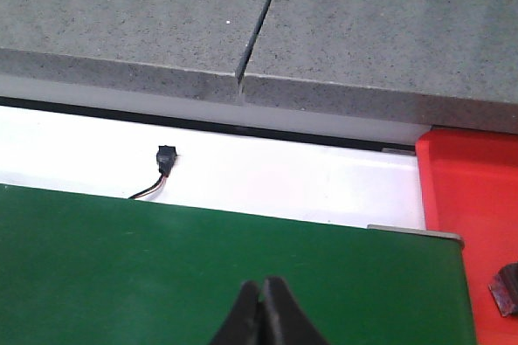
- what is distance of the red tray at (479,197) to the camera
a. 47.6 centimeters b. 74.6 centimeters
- a
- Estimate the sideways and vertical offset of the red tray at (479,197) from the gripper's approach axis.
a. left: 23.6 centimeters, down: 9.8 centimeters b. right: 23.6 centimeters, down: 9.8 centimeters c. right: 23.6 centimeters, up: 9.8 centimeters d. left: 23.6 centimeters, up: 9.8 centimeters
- b
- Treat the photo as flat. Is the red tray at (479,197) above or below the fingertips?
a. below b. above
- b
